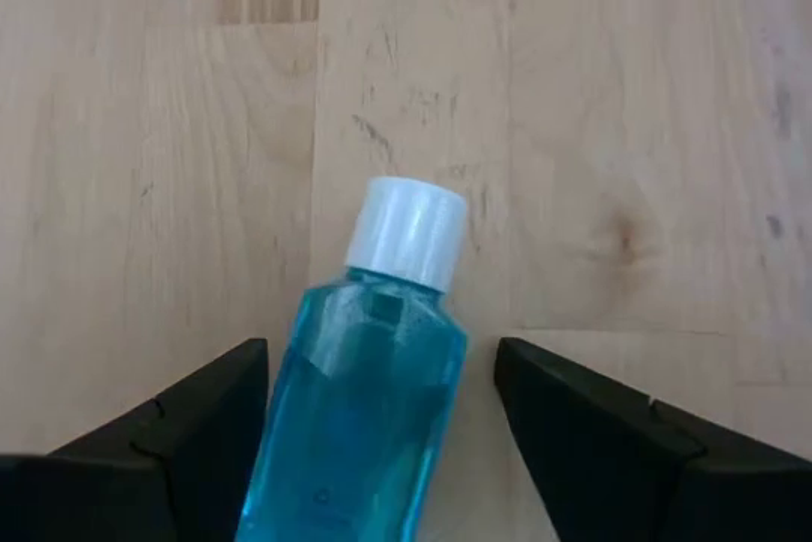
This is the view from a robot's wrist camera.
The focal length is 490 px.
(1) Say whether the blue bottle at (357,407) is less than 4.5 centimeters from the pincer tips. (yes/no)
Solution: Yes
